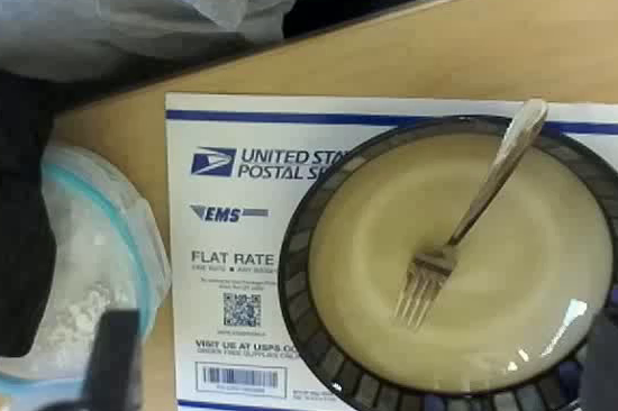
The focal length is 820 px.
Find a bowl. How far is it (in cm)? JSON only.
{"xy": [472, 377], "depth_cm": 53.4}
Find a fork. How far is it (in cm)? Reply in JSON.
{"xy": [432, 263], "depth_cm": 51.3}
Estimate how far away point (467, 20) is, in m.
0.45
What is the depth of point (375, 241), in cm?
51.5
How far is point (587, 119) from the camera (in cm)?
46.2
